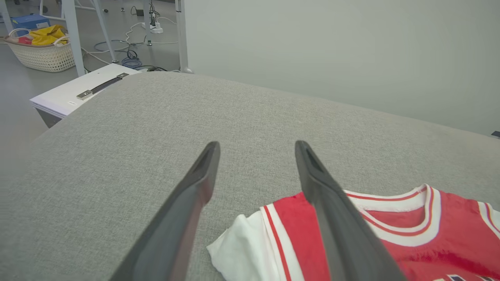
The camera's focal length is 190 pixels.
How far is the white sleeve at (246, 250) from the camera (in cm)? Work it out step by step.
Physical size ~ 5.5 cm
Edges: (212, 260), (271, 244)
Size in the image = sqrt((271 - 212)**2 + (260 - 244)**2) = 61 px
Depth = focal length * physical size / size in the image = 190 * 5.5 / 61 = 17.1 cm
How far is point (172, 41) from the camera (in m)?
1.542
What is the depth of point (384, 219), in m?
0.212
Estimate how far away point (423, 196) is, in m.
0.244
